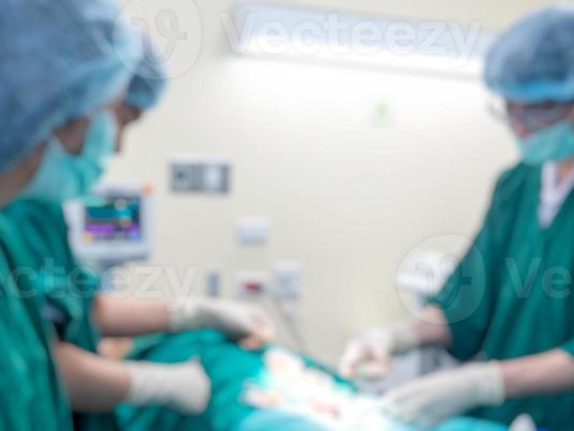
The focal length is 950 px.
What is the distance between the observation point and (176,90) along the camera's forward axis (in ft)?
12.3

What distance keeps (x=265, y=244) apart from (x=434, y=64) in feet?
3.60

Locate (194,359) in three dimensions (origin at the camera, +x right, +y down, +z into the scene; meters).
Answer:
(-0.24, 0.37, 2.41)

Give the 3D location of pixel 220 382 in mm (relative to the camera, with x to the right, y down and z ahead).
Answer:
(-168, 421, 2348)

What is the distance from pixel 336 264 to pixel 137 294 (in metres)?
0.92

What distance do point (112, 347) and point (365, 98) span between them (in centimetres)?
196

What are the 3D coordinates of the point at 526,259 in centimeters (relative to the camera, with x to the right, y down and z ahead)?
(59, 11, 238)

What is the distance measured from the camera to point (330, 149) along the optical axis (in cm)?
412

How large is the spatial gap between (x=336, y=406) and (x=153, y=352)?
56 cm

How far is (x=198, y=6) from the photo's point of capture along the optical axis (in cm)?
379

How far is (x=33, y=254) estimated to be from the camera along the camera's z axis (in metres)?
1.94

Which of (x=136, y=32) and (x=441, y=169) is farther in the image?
(x=441, y=169)

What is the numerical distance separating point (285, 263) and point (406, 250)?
632 mm

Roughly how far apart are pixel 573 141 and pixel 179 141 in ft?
5.95

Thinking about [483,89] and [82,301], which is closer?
[82,301]

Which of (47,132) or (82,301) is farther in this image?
(82,301)

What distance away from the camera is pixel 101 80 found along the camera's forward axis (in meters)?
1.24

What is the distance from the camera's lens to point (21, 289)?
4.24 ft

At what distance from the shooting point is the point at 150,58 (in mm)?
2188

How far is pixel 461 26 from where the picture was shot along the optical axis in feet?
14.5

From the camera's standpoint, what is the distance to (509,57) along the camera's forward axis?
7.58 feet

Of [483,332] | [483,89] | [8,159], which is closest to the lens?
[8,159]

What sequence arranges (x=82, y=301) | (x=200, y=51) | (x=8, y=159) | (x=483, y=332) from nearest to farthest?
(x=8, y=159) < (x=82, y=301) < (x=483, y=332) < (x=200, y=51)
